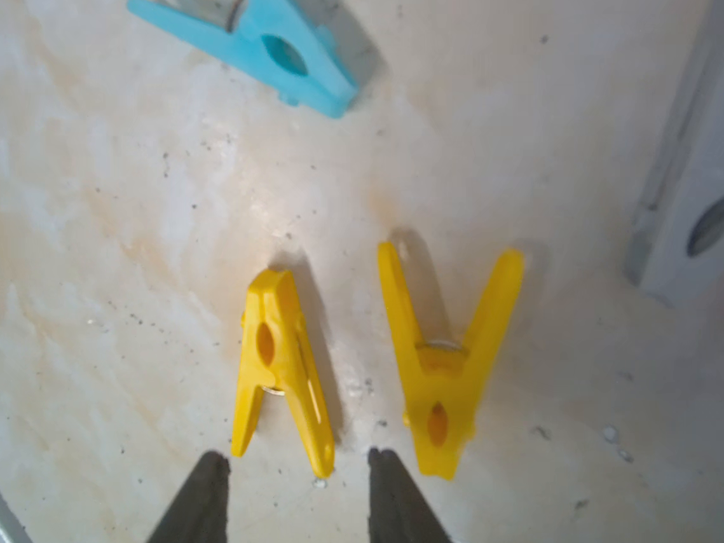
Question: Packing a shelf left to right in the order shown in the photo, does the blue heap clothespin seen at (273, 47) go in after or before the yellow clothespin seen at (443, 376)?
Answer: before

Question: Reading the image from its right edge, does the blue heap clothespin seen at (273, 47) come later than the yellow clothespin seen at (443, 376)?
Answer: yes

